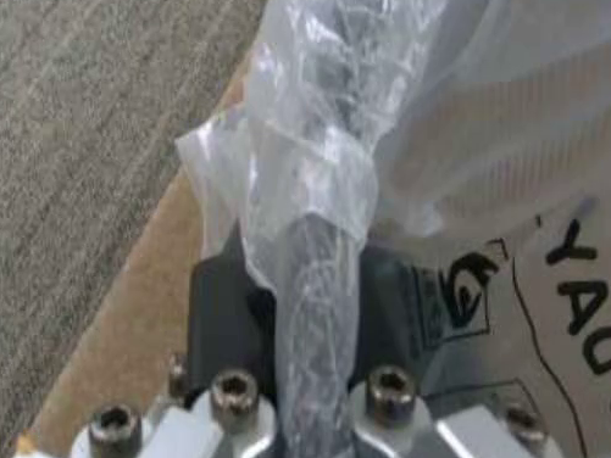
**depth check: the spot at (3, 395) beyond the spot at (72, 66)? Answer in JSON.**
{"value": false}

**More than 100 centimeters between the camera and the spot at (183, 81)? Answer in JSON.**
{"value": false}

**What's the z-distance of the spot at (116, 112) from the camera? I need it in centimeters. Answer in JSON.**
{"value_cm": 51.7}

